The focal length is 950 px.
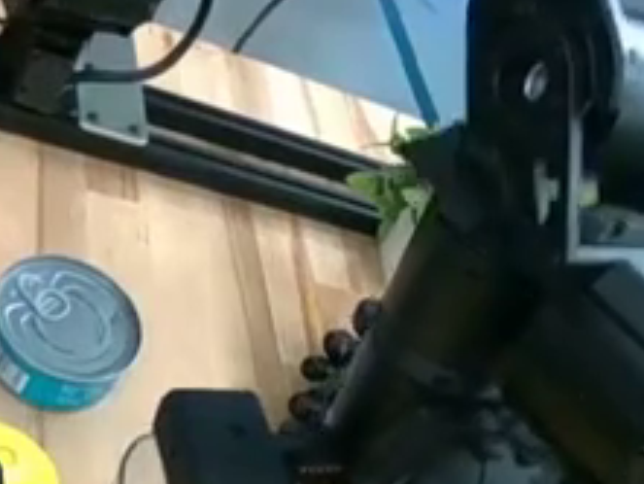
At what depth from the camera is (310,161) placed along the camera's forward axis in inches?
30.53

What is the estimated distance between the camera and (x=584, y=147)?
0.285 metres

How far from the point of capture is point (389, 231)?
0.723 m

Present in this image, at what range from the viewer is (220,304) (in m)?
0.632

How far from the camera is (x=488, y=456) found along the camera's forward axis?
1.077ft

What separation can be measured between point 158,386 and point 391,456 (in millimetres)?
243

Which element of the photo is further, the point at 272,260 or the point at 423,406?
the point at 272,260

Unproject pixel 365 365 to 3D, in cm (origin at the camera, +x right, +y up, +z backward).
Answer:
(1.6, -4.7, -35.6)

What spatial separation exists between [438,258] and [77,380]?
246 millimetres

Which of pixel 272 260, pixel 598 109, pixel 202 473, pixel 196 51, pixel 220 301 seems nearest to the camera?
pixel 598 109

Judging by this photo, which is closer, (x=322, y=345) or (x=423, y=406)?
(x=423, y=406)

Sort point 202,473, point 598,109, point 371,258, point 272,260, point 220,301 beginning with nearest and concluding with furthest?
point 598,109, point 202,473, point 220,301, point 272,260, point 371,258

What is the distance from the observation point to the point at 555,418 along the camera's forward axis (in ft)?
0.945

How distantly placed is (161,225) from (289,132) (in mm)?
168

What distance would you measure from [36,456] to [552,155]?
0.570 feet

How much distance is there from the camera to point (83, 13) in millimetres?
570

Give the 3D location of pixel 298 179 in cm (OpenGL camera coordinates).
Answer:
(-1.9, 4.7, -74.4)

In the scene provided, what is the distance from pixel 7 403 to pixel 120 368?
6.3 centimetres

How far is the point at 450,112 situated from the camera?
3045 millimetres

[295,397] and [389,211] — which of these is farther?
[389,211]

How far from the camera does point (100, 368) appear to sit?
0.501 metres

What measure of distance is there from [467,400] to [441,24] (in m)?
3.242

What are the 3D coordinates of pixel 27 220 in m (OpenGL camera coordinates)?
(-0.185, 0.013, -0.588)
